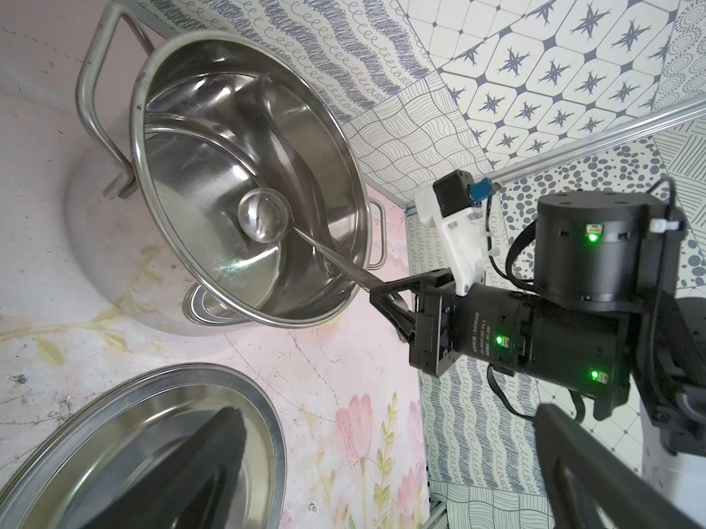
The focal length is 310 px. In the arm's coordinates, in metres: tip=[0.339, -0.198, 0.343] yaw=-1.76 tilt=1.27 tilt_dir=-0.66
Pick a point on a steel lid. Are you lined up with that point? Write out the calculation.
Steel lid: pixel (102, 450)
Going straight down, the gripper lands at: (64, 439)
Error right in the image ≈ 0.028 m
Error up in the image ≈ -0.007 m
Image right, in the arm's axes = (cos(yaw), sin(yaw)) = (cos(-1.76), sin(-1.76)) = (-0.188, -0.982)
Image up, in the arm's axes = (-sin(yaw), cos(yaw)) = (0.982, -0.188)
Move = error right × image right + error up × image up = 0.028 × (-0.188, -0.982) + (-0.007) × (0.982, -0.188) = (-0.012, -0.026) m
Goal = tip + move = (0.339, -0.198) + (-0.012, -0.026) = (0.327, -0.224) m
Length of the move = √((-0.012)² + (-0.026)²) = 0.029 m
Lined up (within 0.02 m)? 0.029 ≥ 0.02, so no
